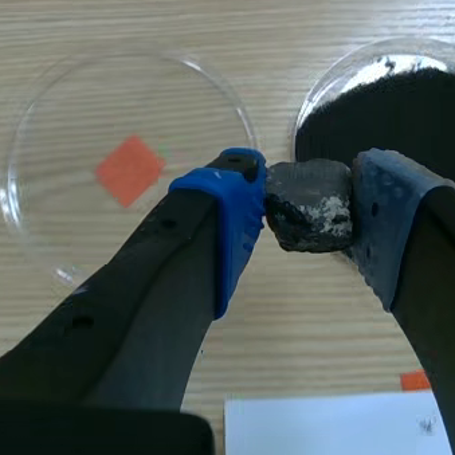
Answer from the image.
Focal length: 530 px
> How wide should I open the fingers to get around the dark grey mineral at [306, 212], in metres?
0.025 m
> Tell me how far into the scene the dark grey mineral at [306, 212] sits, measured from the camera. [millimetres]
149 mm
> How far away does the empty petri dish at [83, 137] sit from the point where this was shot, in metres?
0.193 m
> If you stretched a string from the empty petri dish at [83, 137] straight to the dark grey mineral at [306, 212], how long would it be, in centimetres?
9.2 cm
